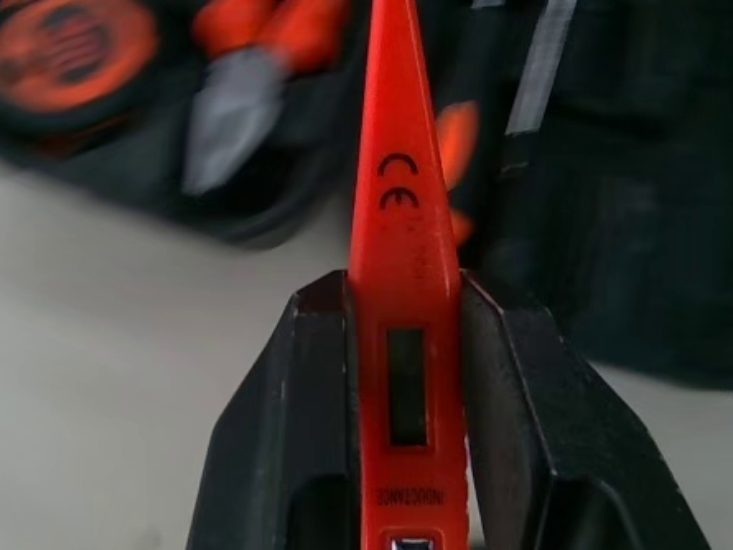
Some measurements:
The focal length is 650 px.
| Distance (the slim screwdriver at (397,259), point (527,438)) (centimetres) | 3.5 |
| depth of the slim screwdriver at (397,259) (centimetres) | 9.1 |
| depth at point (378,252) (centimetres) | 9.1 |
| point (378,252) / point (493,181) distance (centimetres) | 11.5 |
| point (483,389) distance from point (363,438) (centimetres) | 2.0 |
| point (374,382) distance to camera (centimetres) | 9.1 |
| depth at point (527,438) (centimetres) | 6.3 |
